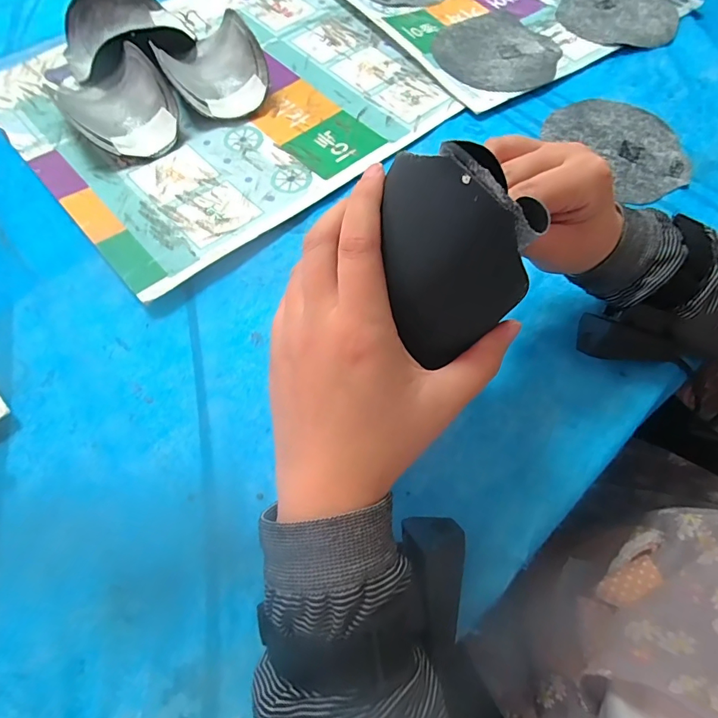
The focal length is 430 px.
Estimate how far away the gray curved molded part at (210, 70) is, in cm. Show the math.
Opposite edges: (153, 46), (266, 96)
Real size: about 13.2 cm
Apparent size = sqrt((266 - 153)^2 + (96 - 46)^2) = 124 px
Depth = focal length * real size / apparent size = 430 * 13.2 / 124 = 45.8 cm
